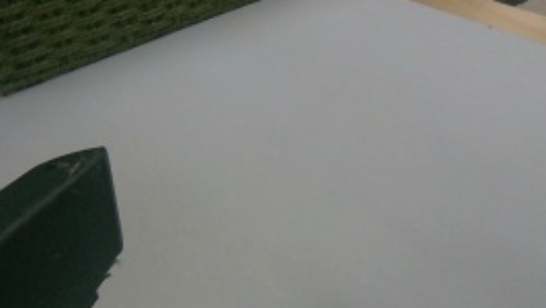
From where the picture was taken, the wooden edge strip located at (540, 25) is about 0.432 metres away.
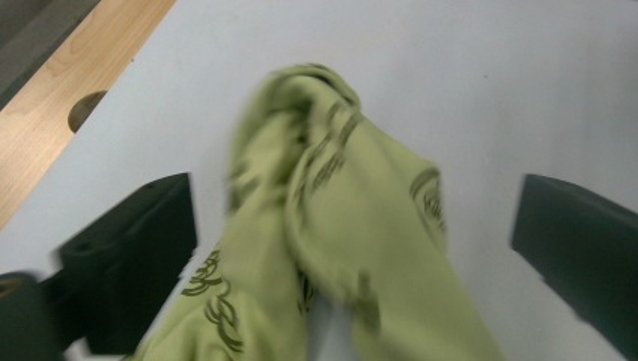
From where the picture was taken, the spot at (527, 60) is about 0.265 metres away.
